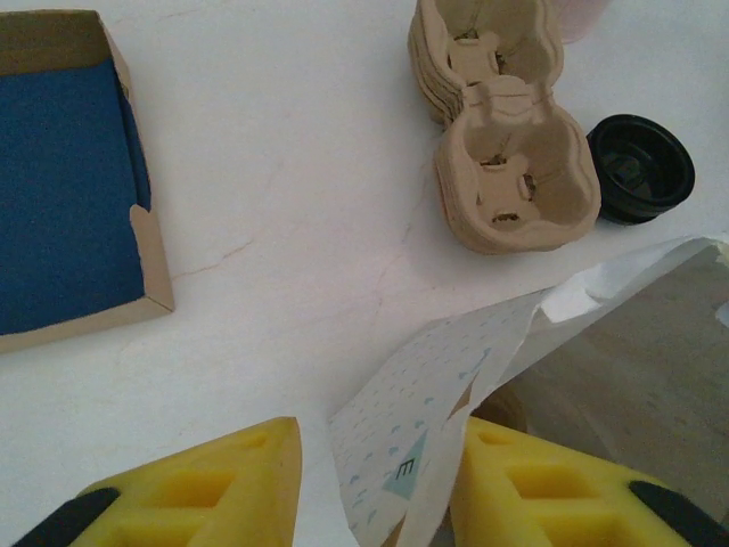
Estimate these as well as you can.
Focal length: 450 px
Is the black lid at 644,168 located at a straight-line distance greater than 30in from the gripper's fingertips?

no

Determine whether the gripper lies to the right or left of the box at 82,251 in image coordinates.

right

When the box at 82,251 is moved to the black lid, is the motion up or down in the image?

up

